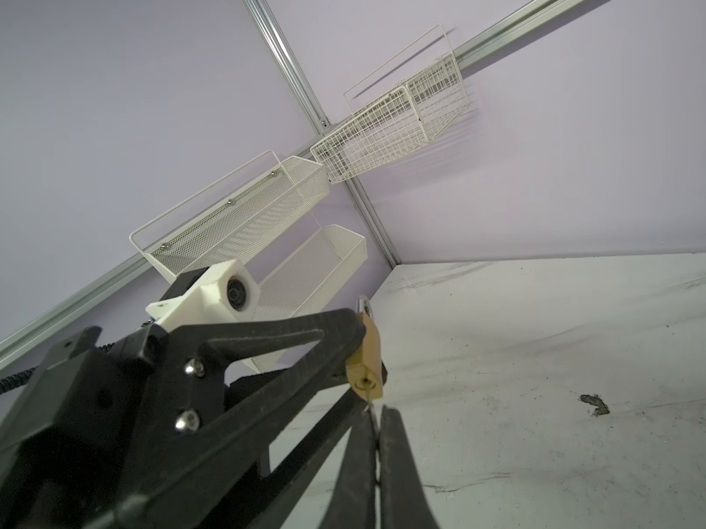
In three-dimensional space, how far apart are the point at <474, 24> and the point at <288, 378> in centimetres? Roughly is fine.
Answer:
Estimated: 54 centimetres.
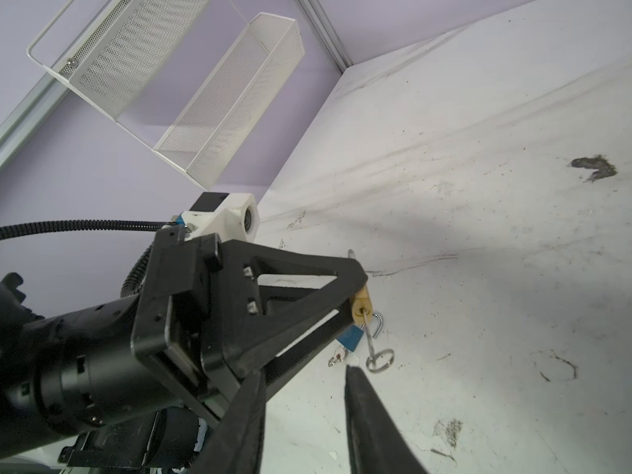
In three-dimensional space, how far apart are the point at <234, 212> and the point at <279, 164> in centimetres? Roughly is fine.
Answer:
Estimated: 51 centimetres.
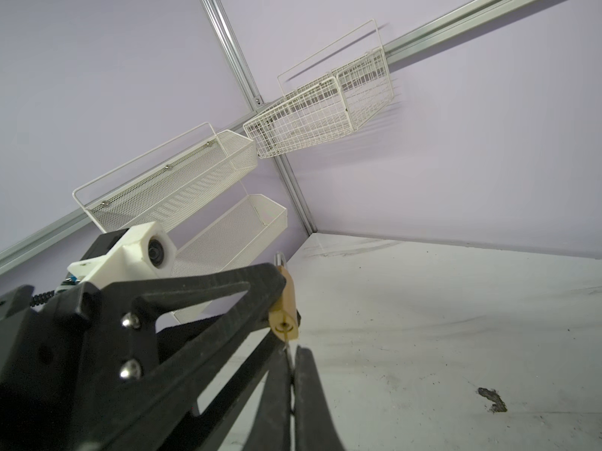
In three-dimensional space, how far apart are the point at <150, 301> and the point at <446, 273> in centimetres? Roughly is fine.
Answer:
Estimated: 54 centimetres.
